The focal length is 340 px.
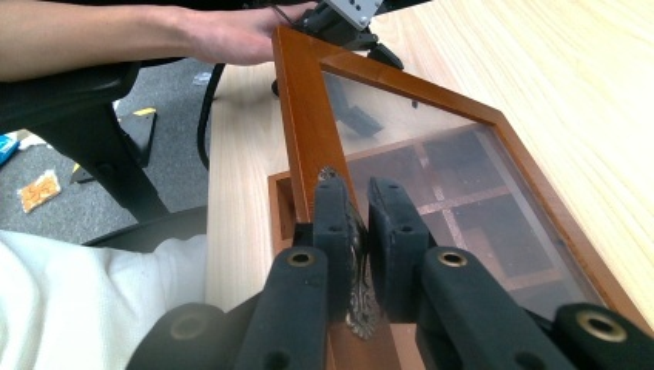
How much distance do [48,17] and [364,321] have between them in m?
0.391

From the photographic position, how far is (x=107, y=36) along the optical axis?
31.1 cm

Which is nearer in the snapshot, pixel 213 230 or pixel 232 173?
pixel 213 230

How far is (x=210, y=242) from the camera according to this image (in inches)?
12.71

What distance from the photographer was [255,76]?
449 millimetres

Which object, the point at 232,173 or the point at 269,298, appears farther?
the point at 232,173

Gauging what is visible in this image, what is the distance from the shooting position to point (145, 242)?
504 millimetres

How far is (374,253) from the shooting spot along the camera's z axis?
0.092m

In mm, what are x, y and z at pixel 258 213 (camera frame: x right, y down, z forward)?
(-66, 27, 331)

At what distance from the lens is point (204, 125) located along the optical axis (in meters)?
0.463

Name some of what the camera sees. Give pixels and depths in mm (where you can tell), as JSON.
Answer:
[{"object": "small ornate metal clasp", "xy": [358, 313], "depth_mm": 94}, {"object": "pane", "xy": [454, 191]}]

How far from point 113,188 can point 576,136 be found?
1.908 feet

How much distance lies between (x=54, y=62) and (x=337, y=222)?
38.5cm

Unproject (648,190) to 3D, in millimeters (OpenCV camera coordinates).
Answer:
(265, 4, 273)

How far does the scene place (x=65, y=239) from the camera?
119.3 cm

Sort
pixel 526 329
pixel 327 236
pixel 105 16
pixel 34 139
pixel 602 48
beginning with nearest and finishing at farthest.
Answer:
pixel 526 329
pixel 327 236
pixel 105 16
pixel 602 48
pixel 34 139

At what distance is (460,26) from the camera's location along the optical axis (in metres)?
0.428

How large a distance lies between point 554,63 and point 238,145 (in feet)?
1.192
